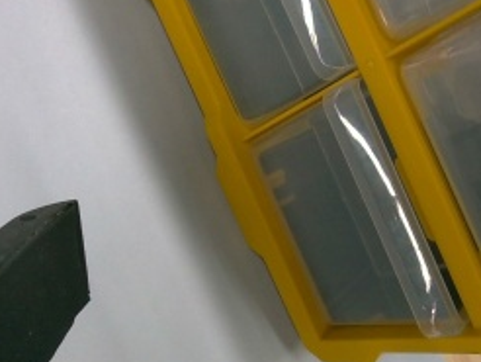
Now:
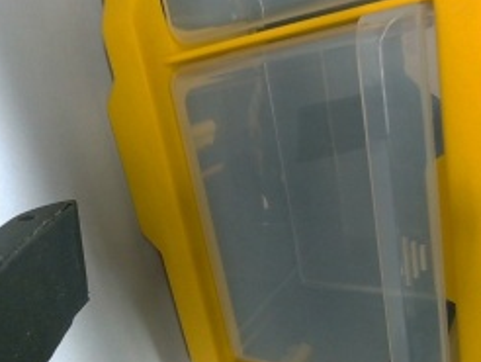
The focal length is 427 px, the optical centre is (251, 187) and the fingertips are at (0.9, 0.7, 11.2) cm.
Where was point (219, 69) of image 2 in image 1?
[273, 137]
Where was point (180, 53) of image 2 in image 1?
[249, 133]
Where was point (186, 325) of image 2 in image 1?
[290, 309]
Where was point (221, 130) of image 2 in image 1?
[289, 173]
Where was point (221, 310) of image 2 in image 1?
[311, 292]
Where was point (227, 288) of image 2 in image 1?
[311, 276]
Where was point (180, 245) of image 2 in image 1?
[275, 254]
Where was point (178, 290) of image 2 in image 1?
[280, 285]
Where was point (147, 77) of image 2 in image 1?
[234, 151]
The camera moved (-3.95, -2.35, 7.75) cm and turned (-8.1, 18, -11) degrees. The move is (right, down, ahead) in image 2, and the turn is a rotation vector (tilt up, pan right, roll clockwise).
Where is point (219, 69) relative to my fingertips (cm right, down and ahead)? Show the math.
Same point in image 1: (273, 137)
Lens distortion: small
Without the rotation = (273, 137) rotated by (8.1, -18, 11) degrees = (152, 64)
Parallax in x = 152 - 219 = -67 px
Pixels from centre = 152 - 251 = -99 px
Depth = (focal length * move right - pixels from centre * move ahead) / parallax = (427 * (-3.95) - (-99) * 7.75) / (-67) = (-1686.65 - (-767.25)) / (-67) = -919.4 / (-67) = 13.7 cm
Right of the camera = (x - centre x) * depth / focal length = (219 - 251) * 13.7 / 427 = -1.0 cm
Down from the camera = (y - centre y) * depth / focal length = (69 - 187) * 13.7 / 427 = -3.8 cm
From the fingertips = (right, down, depth) - fingertips = (-1.0, -3.8, 13.7) - (0.9, 0.7, 11.2) = (-1.9, -4.5, 2.5) cm
If I closed now, would that point be between the fingertips? no
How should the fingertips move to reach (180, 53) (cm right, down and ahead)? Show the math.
Same point in image 1: (249, 133)
Lens distortion: small
Without the rotation = (249, 133) rotated by (8.1, -18, 11) degrees = (126, 53)
Parallax in x = 126 - 180 = -54 px
Pixels from centre = 126 - 251 = -125 px
Depth = (focal length * move right - pixels from centre * move ahead) / parallax = (427 * (-3.95) - (-125) * 7.75) / (-54) = (-1686.65 - (-968.75)) / (-54) = -717.9 / (-54) = 13.3 cm
Right of the camera = (x - centre x) * depth / focal length = (180 - 251) * 13.3 / 427 = -2.2 cm
Down from the camera = (y - centre y) * depth / focal length = (53 - 187) * 13.3 / 427 = -4.2 cm
From the fingertips = (right, down, depth) - fingertips = (-2.2, -4.2, 13.3) - (0.9, 0.7, 11.2) = (-3.1, -4.9, 2.1) cm
If I closed now, would that point be between the fingertips? no
